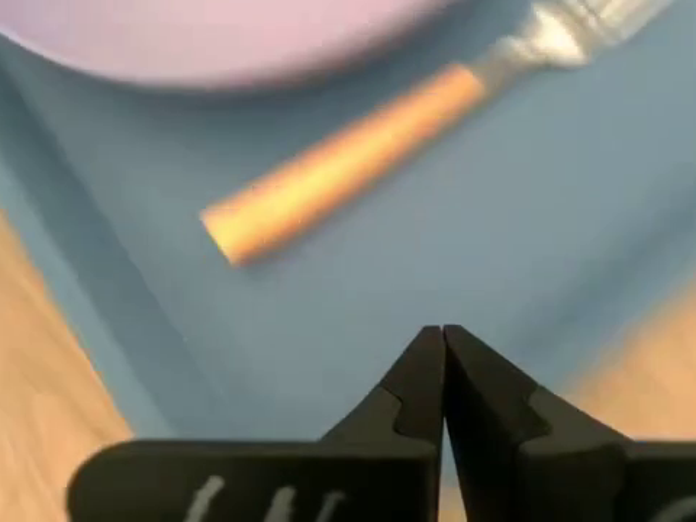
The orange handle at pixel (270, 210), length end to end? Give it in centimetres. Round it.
~11 cm.
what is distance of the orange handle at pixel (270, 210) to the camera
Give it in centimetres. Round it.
~17 cm.
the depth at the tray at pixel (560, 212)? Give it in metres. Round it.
~0.16 m.
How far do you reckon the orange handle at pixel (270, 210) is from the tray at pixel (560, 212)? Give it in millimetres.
~102 mm.
